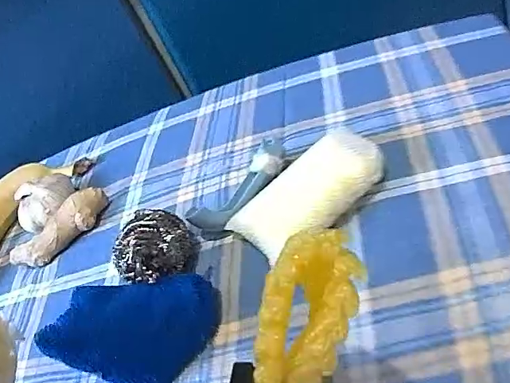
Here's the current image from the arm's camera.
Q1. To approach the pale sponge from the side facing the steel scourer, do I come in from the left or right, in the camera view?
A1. left

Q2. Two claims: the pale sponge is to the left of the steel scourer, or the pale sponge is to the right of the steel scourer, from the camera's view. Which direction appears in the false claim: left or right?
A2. left

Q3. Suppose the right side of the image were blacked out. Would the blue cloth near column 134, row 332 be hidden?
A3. no

